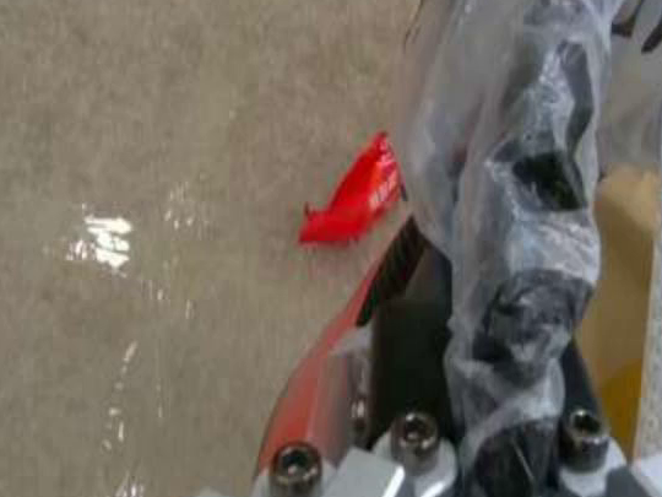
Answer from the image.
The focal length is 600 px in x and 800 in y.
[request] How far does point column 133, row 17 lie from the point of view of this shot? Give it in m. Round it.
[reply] About 0.65 meters.
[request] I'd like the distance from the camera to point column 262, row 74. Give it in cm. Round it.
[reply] Point column 262, row 74 sits about 66 centimeters away.
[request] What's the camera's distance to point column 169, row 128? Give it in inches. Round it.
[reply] It's 24 inches away.
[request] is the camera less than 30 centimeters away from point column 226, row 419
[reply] no
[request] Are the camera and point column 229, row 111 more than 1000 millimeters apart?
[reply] no
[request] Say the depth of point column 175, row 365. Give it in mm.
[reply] Estimated at 515 millimeters.
